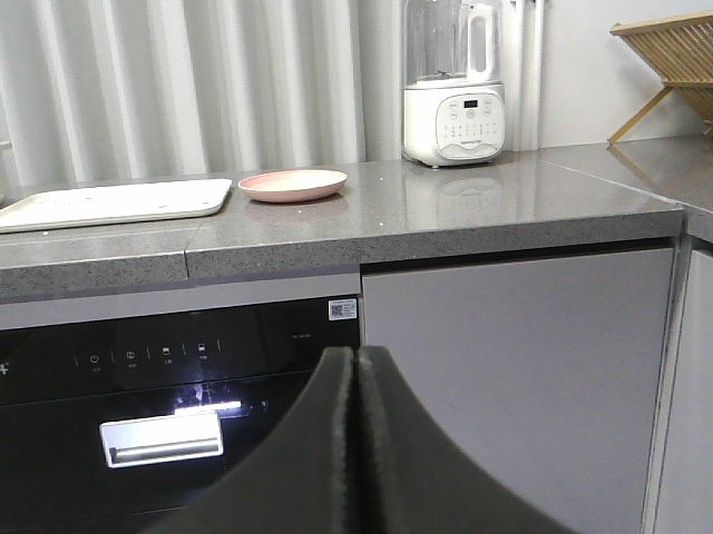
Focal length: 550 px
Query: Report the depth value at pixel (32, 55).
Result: 1.25 metres
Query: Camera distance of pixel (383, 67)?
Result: 1.34 metres
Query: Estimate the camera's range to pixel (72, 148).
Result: 1.29 metres
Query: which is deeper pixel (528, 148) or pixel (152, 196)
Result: Pixel (528, 148)
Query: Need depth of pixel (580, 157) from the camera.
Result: 1.21 metres
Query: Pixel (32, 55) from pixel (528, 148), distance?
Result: 1.18 metres
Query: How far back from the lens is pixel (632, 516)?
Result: 0.96 metres
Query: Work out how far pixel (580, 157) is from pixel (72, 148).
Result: 1.15 metres
